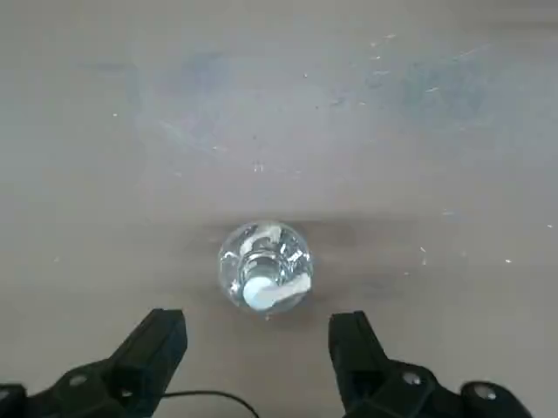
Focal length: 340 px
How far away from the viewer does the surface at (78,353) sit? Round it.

about 0.33 m

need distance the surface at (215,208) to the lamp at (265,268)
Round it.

about 0.09 m

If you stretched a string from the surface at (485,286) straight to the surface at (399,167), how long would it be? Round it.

about 0.14 m

